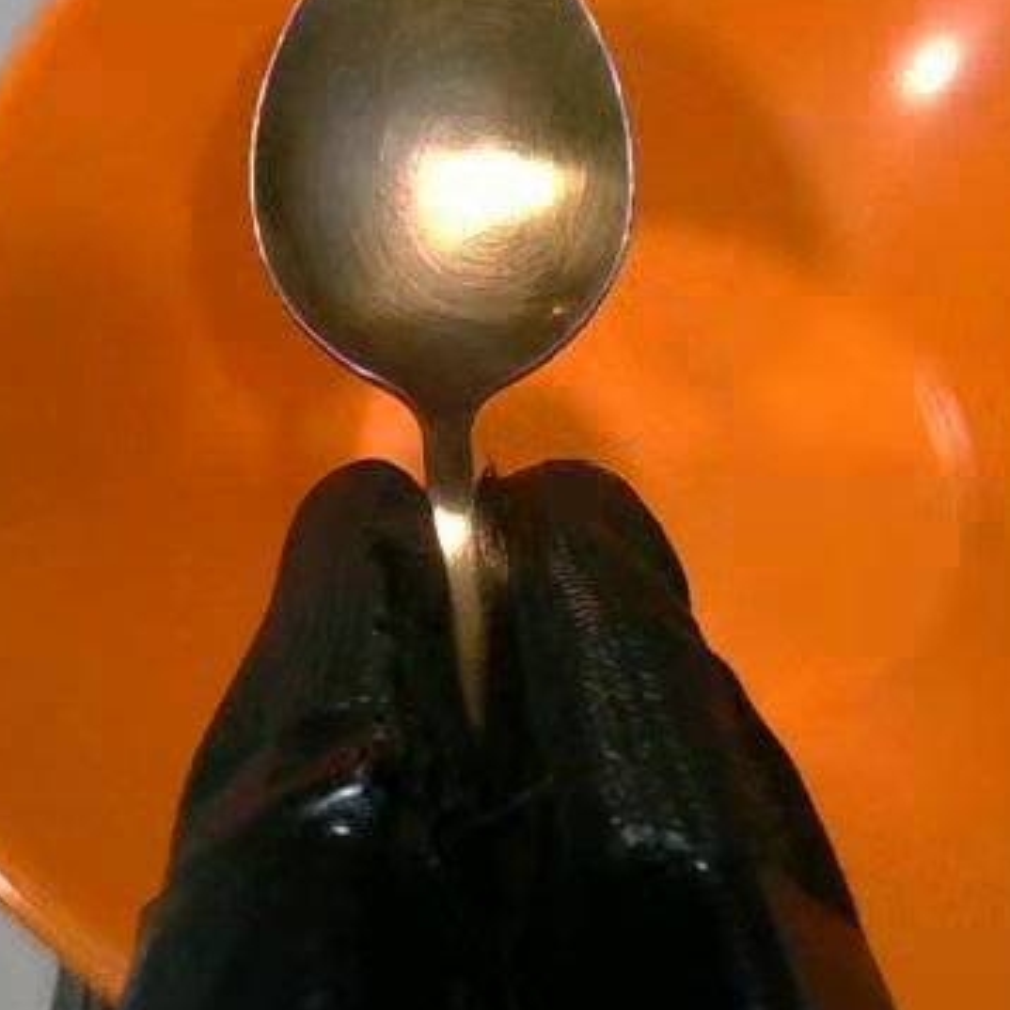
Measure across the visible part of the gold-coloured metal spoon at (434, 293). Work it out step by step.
Physical span ~ 3.4 cm
Endpoints: (257, 239), (570, 335)
Apparent span = sqrt((570 - 257)**2 + (335 - 239)**2) = 327 px
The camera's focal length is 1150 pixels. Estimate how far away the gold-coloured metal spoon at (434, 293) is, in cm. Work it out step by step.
Distance from the camera = focal length * physical span / apparent span = 1150 * 3.4 / 327 = 12.0 cm
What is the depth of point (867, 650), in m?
0.17
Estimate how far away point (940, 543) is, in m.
0.18
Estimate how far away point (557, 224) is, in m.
0.12
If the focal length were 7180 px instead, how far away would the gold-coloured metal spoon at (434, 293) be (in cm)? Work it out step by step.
Distance from the camera = focal length * physical span / apparent span = 7180 * 3.4 / 327 = 74.7 cm
